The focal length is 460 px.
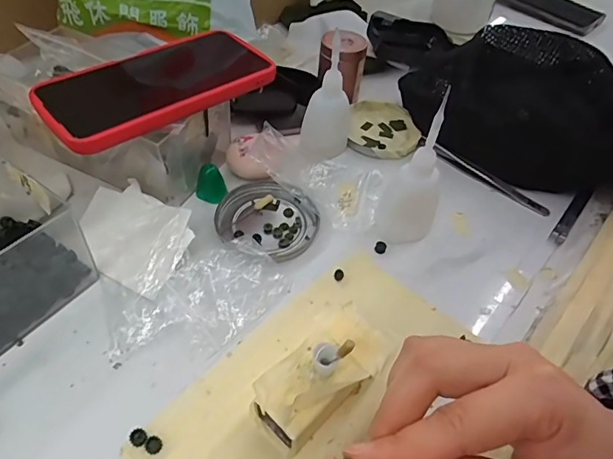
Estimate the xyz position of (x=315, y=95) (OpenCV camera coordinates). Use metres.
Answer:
(0.007, -0.112, 0.380)

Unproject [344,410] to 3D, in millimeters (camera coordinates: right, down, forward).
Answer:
(23, 108, 272)

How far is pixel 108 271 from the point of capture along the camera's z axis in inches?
12.53

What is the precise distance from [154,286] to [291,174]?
0.148 meters

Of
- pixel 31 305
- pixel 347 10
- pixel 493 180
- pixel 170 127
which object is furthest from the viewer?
pixel 347 10

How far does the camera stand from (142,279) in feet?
0.985

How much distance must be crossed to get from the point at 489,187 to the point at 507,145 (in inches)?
1.55

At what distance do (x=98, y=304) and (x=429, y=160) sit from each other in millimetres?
242

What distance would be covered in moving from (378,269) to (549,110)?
19.0cm

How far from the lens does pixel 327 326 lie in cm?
27.0

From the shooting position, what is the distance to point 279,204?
377mm

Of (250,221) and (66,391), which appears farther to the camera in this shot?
(250,221)

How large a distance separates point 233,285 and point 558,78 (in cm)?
30.1

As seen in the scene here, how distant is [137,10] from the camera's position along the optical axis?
44.0cm

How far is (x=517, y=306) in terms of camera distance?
327mm

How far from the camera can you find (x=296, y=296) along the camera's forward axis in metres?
0.320

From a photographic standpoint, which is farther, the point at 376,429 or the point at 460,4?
the point at 460,4

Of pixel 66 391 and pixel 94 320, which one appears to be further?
pixel 94 320

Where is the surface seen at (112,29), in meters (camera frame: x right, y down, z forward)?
(-0.191, -0.196, 0.447)

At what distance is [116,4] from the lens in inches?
17.10

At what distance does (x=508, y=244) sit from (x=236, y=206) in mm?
221

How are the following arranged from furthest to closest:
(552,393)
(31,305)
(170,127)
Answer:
(170,127) > (31,305) > (552,393)

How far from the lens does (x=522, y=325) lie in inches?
12.51
